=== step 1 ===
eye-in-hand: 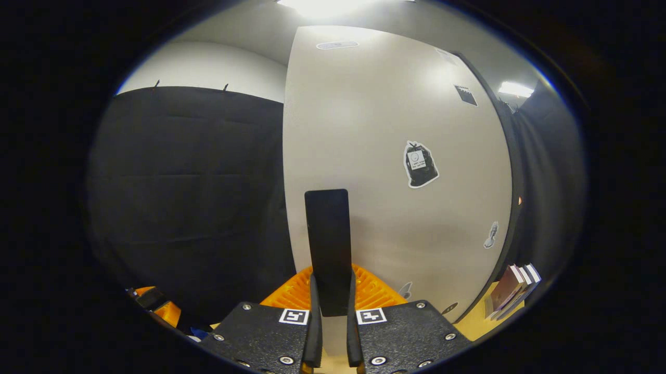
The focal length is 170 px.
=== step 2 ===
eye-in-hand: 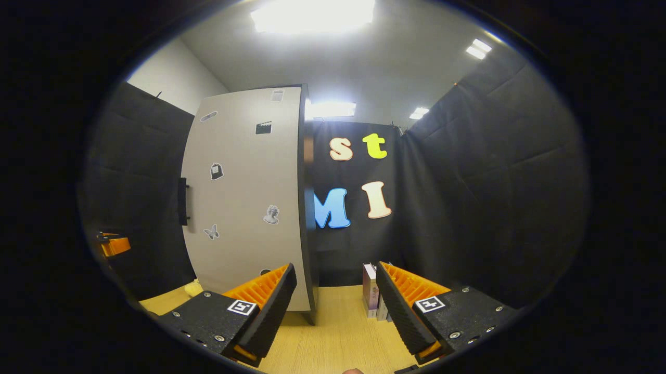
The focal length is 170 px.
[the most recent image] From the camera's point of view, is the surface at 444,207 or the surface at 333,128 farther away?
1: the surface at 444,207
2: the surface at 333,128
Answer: 2
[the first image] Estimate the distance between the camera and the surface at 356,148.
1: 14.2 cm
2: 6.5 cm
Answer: 1
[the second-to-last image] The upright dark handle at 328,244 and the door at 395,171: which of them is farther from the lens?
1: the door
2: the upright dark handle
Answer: 1
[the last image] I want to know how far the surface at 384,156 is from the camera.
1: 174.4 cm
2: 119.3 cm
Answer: 2
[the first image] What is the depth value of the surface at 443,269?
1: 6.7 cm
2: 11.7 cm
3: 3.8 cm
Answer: 2
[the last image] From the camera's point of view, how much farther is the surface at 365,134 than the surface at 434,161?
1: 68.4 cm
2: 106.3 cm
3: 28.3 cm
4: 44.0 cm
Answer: 4
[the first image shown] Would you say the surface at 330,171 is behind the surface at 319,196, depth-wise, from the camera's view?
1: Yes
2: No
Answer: 1
